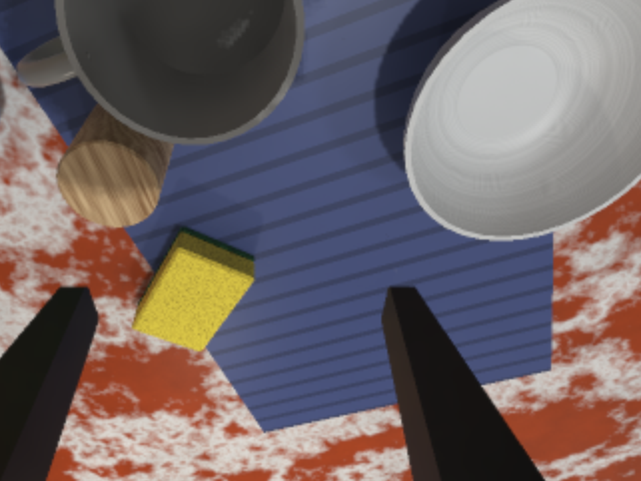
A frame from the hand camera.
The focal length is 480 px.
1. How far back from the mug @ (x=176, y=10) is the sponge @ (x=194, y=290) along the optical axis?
8.3 centimetres.
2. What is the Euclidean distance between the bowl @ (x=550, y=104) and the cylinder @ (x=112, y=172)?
23.9 centimetres.
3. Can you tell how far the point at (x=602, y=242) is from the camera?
36.6 centimetres.
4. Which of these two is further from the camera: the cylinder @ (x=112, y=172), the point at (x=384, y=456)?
The point at (x=384, y=456).
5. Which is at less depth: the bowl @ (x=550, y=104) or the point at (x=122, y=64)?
The point at (x=122, y=64).
